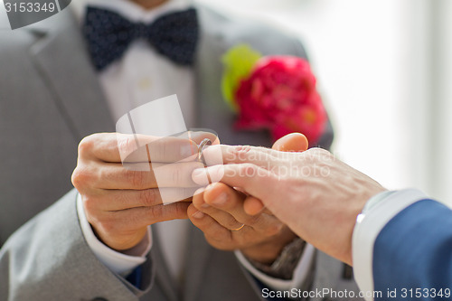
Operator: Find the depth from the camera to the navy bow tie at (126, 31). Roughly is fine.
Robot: 68 cm
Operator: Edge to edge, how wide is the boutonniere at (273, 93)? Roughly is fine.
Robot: 9 cm
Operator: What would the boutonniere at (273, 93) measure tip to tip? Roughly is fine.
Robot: 13 cm
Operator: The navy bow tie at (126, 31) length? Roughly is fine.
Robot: 11 cm
